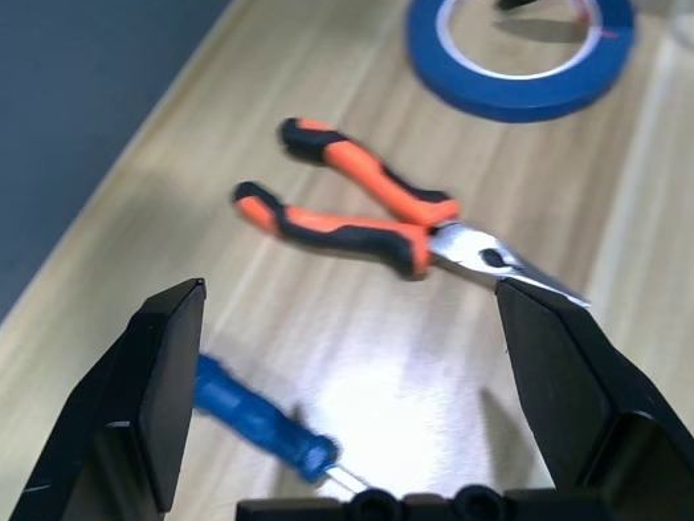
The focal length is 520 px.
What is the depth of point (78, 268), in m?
0.250
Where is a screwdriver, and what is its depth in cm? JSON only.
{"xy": [221, 397], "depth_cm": 19.8}
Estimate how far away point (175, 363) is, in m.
0.101
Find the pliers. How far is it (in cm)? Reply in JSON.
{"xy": [431, 233], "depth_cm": 23.3}
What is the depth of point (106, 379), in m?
0.086
